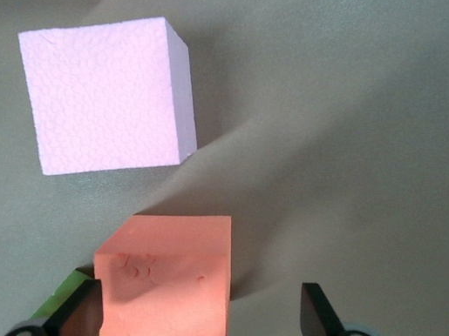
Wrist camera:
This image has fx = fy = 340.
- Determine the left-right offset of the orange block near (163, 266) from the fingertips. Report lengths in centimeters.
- left by 1.7 centimeters
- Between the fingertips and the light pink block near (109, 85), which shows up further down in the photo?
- the fingertips
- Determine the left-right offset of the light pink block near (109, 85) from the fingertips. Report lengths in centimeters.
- left by 3.6 centimeters
